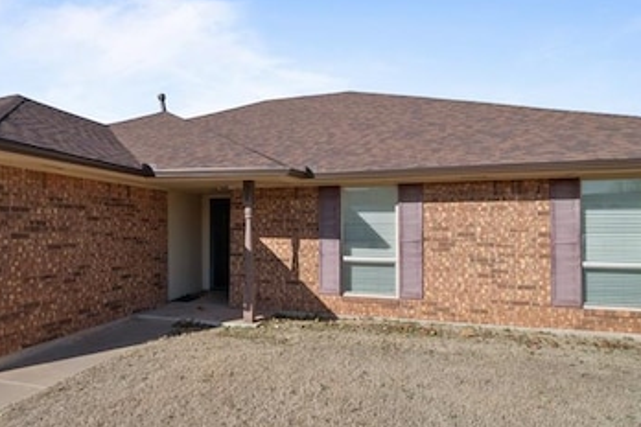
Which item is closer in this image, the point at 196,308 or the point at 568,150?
the point at 568,150

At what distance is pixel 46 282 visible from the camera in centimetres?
673

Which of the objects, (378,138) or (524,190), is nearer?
(524,190)

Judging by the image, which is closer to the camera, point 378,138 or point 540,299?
point 540,299

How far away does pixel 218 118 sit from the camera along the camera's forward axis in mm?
13063

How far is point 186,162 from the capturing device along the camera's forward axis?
28.1 feet

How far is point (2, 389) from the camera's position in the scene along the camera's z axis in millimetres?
5151

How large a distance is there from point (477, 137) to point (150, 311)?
7.06 meters

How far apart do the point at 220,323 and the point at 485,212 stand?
4.93 m

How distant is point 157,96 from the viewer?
557 inches

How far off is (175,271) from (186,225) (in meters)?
1.19

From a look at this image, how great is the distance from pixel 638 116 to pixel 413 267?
5111 millimetres

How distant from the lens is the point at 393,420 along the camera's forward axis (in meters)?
4.73

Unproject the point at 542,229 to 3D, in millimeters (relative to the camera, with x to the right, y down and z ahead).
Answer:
(3492, 254, 8508)

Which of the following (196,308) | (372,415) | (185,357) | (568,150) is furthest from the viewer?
(196,308)

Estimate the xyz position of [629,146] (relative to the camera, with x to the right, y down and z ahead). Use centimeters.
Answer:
(455, -101, 813)

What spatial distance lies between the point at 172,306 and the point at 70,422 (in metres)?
5.92

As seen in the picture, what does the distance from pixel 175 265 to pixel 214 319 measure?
252 centimetres

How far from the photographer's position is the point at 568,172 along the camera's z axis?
8010 mm

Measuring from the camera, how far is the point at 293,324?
8703 mm

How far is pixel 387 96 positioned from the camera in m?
13.2

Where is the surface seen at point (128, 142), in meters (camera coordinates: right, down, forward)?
(-3.98, -1.46, 9.83)

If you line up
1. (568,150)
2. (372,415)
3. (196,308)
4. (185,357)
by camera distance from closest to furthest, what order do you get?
(372,415) < (185,357) < (568,150) < (196,308)
